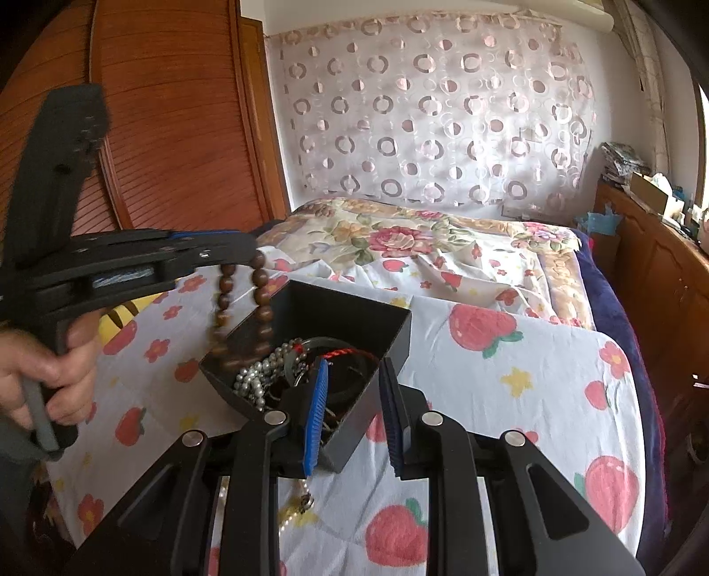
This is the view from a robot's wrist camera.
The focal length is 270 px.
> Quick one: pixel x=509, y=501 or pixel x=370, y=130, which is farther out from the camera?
Pixel x=370, y=130.
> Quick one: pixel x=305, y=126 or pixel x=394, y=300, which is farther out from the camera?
Pixel x=305, y=126.
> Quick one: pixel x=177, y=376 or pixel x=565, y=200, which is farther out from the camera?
Pixel x=565, y=200.
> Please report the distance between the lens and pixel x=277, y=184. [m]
2.07 m.
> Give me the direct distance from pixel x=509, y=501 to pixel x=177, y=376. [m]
0.31 m.
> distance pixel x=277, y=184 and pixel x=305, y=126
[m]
0.55 m.
